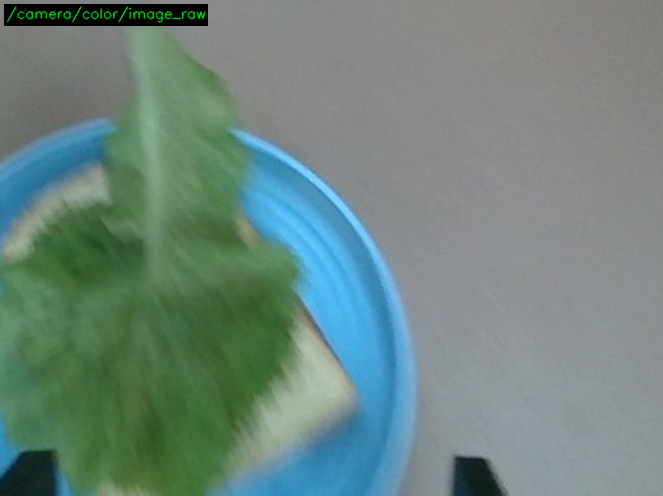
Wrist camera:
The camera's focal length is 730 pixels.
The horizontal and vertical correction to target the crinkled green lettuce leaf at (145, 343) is 4.7 centimeters to the left and 0.2 centimeters up.
